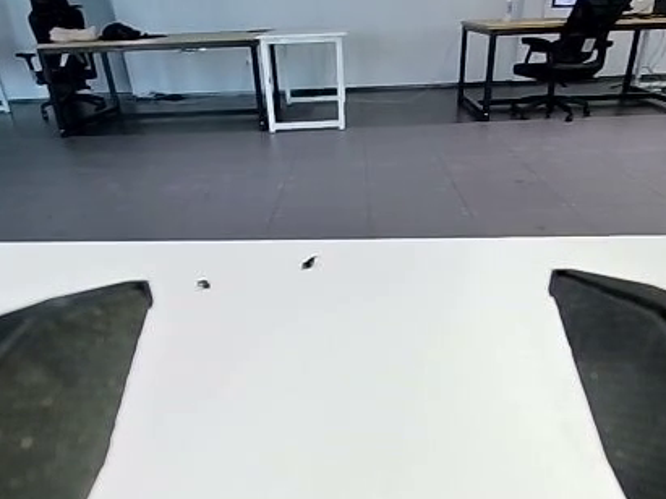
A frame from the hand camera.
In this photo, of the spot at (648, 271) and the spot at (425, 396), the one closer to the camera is the spot at (425, 396).
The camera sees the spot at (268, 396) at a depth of 30.7 cm.
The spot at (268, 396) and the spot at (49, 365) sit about 25.5 cm from each other.
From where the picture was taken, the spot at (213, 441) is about 27.4 cm away.
